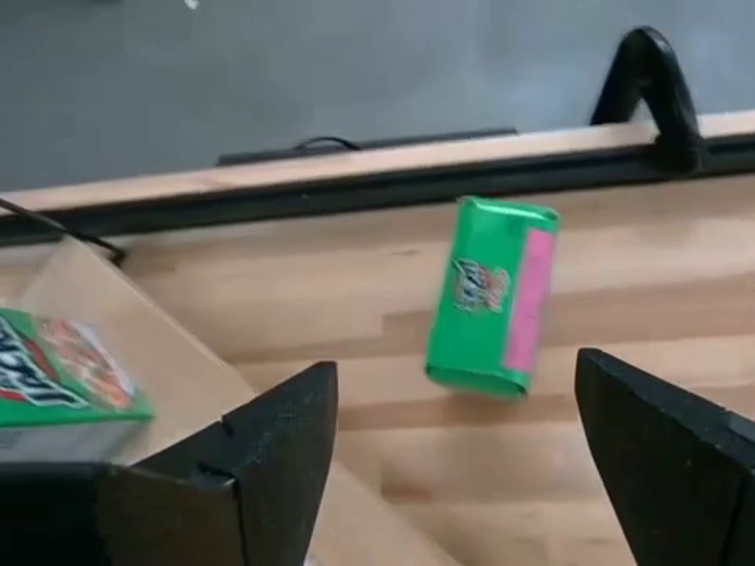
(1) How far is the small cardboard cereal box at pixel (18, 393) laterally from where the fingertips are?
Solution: 17.9 centimetres to the left
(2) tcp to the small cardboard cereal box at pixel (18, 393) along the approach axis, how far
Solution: ~8.9 centimetres
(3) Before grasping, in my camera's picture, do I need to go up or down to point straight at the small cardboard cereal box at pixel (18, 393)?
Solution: down
